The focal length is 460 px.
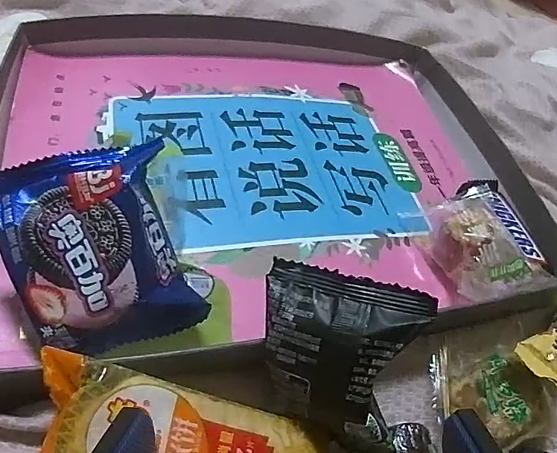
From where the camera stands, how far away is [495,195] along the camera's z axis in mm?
258

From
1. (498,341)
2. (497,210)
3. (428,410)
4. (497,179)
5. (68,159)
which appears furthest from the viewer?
(497,179)

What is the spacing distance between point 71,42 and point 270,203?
172 mm

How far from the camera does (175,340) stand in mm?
160

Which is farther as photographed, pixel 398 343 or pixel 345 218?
pixel 345 218

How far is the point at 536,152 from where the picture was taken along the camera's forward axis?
13.01 inches

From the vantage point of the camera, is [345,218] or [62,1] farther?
[62,1]

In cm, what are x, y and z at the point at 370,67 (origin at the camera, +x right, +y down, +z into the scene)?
(6.9, -12.6, 34.0)

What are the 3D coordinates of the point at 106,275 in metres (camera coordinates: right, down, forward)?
(-0.054, 0.014, 0.137)

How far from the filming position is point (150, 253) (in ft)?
0.48

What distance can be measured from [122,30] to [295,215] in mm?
171

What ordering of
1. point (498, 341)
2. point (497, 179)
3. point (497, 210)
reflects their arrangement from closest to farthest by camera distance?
point (498, 341), point (497, 210), point (497, 179)

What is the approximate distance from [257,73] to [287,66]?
1.08 inches

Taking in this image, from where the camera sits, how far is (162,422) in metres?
0.12

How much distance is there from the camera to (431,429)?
17.2 centimetres

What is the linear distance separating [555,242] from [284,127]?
0.579ft

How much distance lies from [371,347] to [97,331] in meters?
0.09

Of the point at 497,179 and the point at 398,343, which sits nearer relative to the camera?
the point at 398,343

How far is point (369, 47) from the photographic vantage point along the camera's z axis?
1.096 ft

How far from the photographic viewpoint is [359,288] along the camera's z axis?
0.436ft

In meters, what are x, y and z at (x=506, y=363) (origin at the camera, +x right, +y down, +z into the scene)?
(0.103, 0.059, 0.182)

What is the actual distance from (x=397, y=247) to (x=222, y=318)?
0.335 ft

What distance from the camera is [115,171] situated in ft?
0.47
